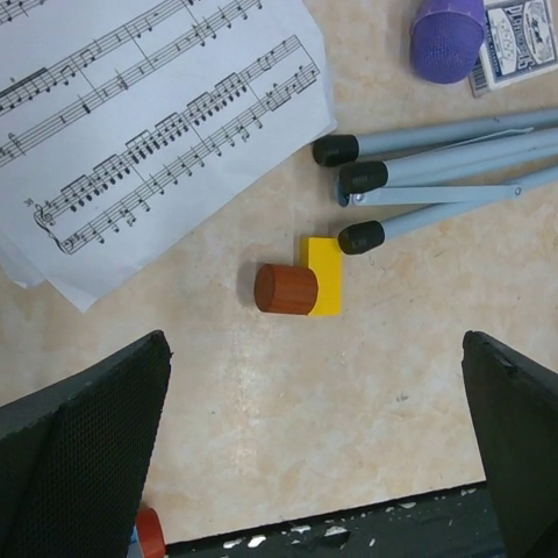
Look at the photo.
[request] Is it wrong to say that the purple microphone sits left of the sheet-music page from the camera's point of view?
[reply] yes
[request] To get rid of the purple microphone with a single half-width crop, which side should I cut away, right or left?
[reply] right
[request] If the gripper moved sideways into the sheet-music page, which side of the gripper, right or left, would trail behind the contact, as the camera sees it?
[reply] right
